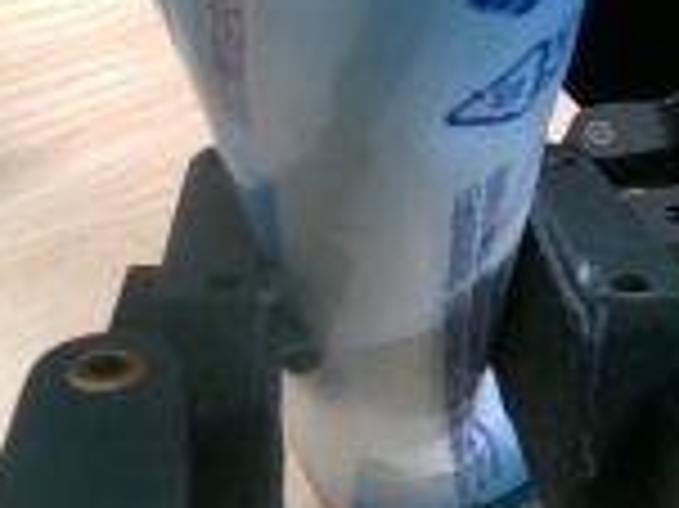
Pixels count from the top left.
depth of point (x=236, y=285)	81 mm
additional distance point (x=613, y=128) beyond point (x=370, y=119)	110 mm
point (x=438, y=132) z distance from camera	66 mm
